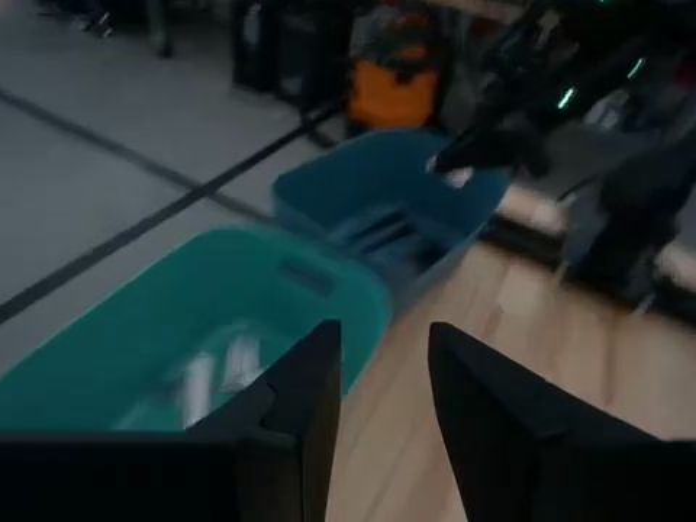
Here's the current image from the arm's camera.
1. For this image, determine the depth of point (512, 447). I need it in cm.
6.5 centimetres
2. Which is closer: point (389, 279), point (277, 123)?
Point (389, 279)
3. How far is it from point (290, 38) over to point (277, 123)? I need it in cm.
48.7 centimetres
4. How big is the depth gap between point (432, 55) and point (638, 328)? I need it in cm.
195.2 centimetres
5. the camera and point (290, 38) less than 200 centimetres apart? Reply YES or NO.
NO
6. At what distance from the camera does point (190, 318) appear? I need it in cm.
43.7 centimetres
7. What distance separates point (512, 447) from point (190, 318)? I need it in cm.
41.0 centimetres
